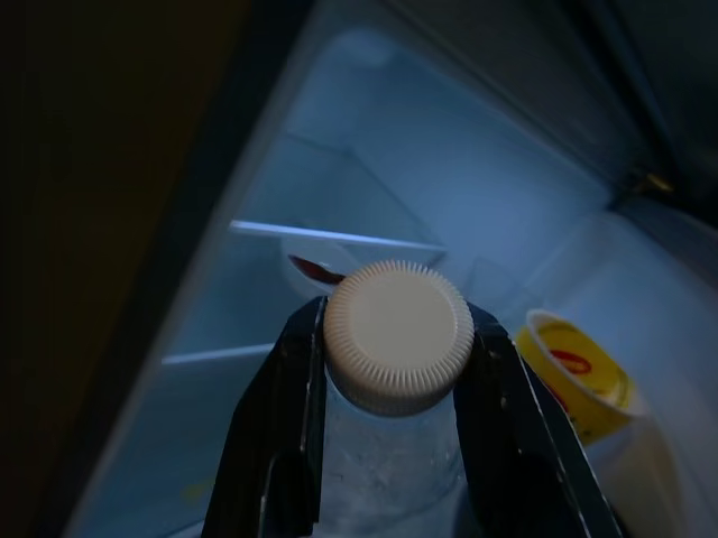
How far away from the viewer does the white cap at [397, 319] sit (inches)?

around 3.4 inches

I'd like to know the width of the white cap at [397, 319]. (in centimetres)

around 2.8 centimetres

